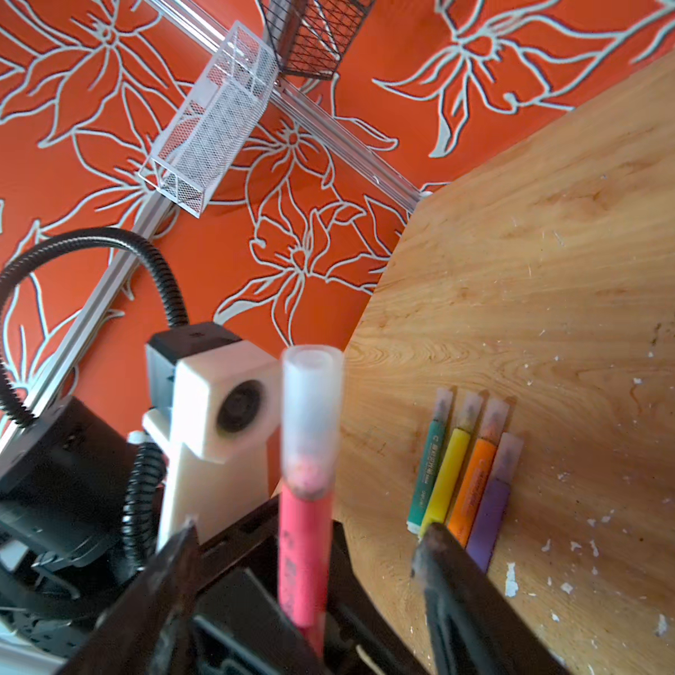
If a tracker's offset is estimated x minus true x (rightward positive), and it put the estimate on the pink pen near (313, 364) when the truth was the yellow pen near (467, 415), is the offset positive or negative? negative
Packing a shelf left to right in the order shown in the photo, does the pink pen near (313, 364) go in after or before the yellow pen near (467, 415)? before
Would the NumPy slice img[:, :img.shape[1] // 2] include the purple pen near (497, 493)? no
Suppose the purple pen near (497, 493) gets flicked horizontally so it leaves the picture as soon as possible. Does it go right or left? right
